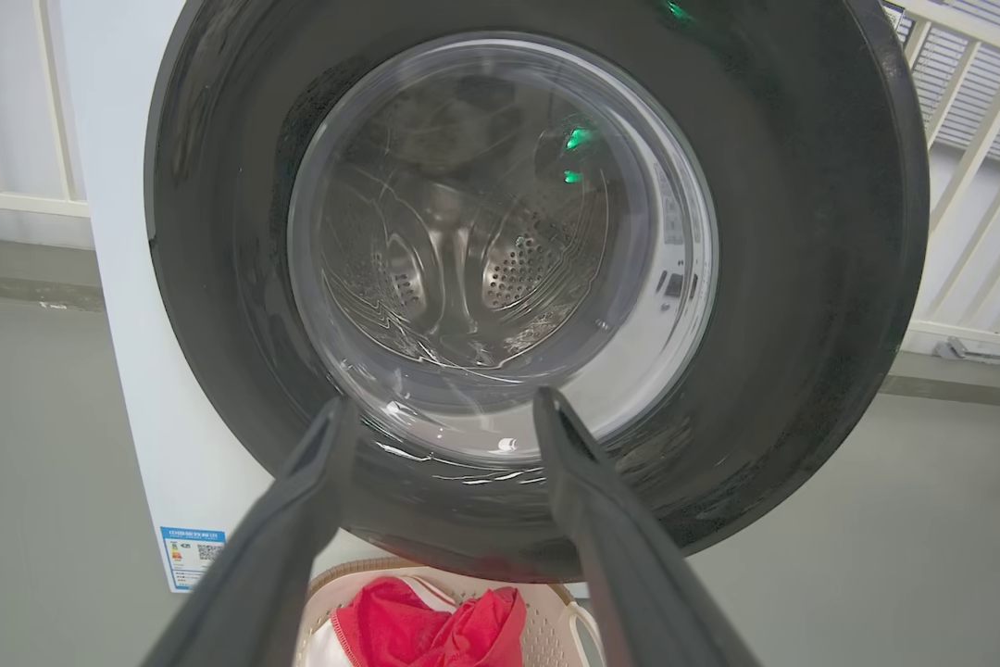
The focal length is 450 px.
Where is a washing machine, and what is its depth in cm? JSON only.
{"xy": [453, 205], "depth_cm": 36.8}
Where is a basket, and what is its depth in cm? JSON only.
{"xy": [552, 626], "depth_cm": 44.4}
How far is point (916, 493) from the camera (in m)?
0.880
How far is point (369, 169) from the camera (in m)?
0.341
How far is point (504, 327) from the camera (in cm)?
42.0
